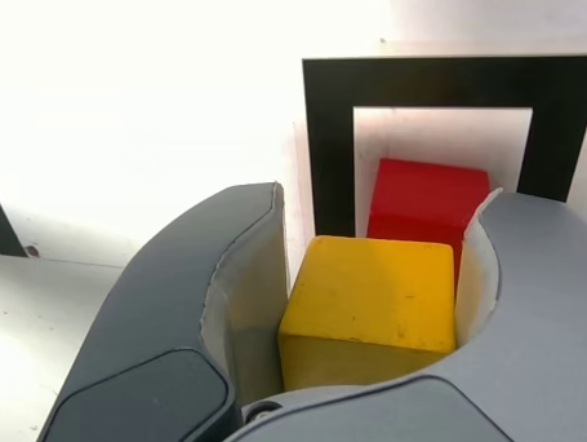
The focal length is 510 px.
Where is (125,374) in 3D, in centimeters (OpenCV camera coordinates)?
(-2.5, 2.2, 7.3)

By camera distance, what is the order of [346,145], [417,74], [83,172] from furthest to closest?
[83,172]
[346,145]
[417,74]

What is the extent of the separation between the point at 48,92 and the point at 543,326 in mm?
213

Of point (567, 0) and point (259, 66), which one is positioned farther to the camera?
point (259, 66)

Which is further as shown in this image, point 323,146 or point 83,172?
point 83,172

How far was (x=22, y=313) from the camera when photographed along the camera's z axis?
31.8 cm

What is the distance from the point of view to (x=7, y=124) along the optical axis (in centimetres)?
23.0

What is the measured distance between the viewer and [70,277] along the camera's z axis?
0.933 ft

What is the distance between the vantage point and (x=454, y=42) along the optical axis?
16.7cm

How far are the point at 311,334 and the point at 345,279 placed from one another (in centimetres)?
1.9

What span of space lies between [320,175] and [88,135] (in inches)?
4.14

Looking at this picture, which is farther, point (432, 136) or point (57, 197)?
point (57, 197)

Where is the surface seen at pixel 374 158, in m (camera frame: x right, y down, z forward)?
(0.032, -0.024, 0.198)

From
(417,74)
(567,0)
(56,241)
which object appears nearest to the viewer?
(567,0)

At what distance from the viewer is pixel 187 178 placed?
225 mm

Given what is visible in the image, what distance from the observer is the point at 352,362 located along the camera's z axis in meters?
0.11

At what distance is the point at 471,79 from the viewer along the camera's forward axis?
17.3cm

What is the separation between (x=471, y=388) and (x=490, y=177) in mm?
145

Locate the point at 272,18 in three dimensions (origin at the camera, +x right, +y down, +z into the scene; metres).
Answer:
(-0.007, -0.070, 0.175)

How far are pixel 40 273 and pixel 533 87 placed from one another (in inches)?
10.52

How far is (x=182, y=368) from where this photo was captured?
7.2 cm

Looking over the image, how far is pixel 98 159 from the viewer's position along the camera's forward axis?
229 mm

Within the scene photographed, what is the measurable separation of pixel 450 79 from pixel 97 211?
174 mm
